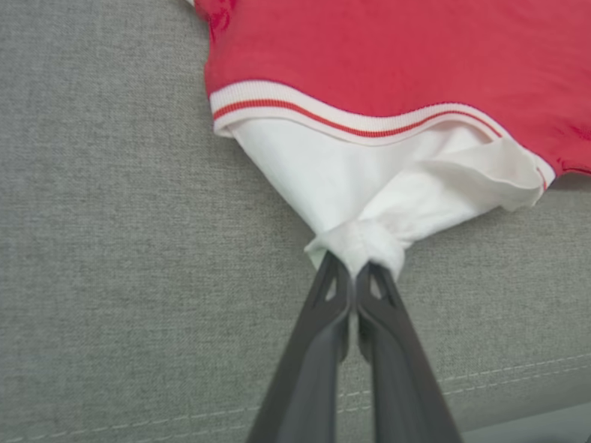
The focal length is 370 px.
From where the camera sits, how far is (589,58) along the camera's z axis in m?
0.218

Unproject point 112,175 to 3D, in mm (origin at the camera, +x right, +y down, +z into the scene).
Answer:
(-73, -19, 156)

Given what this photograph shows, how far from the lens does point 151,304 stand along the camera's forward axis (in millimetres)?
146

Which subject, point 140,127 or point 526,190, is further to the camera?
point 140,127

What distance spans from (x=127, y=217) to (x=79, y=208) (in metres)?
0.017

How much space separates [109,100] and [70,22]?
0.042 metres

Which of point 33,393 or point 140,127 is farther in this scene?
point 140,127

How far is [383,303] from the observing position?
0.082 m

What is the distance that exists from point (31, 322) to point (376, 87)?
169 millimetres

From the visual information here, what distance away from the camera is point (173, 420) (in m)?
0.137

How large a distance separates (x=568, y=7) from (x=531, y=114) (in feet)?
0.403

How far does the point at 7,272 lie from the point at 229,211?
82mm

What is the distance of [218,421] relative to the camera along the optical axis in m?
0.139

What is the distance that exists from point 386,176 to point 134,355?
0.387 ft

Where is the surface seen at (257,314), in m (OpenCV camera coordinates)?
(-0.015, 0.038, 0.151)

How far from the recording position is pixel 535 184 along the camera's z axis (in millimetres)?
139

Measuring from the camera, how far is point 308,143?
146mm

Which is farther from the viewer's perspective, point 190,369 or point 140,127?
point 140,127

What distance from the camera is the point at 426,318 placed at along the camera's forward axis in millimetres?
159

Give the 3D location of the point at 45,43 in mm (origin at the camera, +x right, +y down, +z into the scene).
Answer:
(-105, -76, 165)

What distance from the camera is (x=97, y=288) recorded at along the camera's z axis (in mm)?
145
